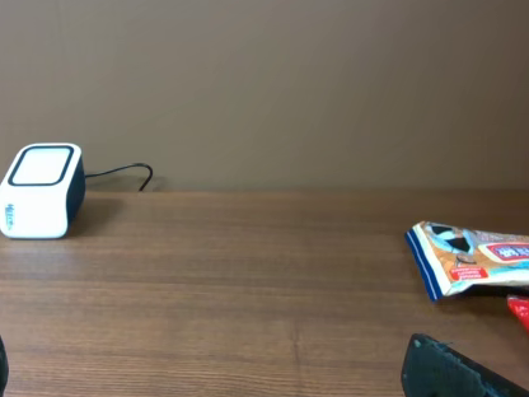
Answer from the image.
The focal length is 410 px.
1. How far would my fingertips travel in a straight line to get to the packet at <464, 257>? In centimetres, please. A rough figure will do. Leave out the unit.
40
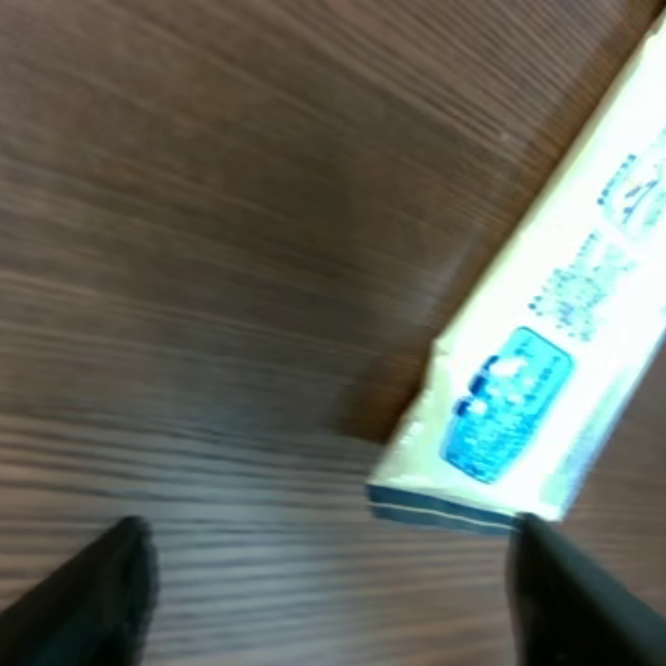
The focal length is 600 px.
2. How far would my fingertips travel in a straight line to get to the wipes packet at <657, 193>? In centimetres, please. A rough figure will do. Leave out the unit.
20
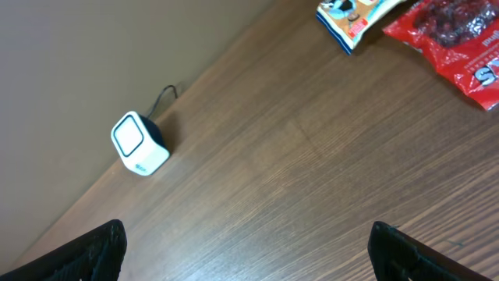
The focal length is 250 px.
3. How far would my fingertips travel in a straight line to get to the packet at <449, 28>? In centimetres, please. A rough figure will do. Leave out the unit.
37
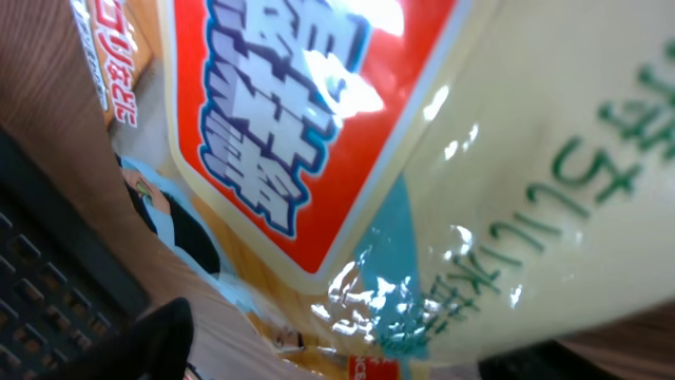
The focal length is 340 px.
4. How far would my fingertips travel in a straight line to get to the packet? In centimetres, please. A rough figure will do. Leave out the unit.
6
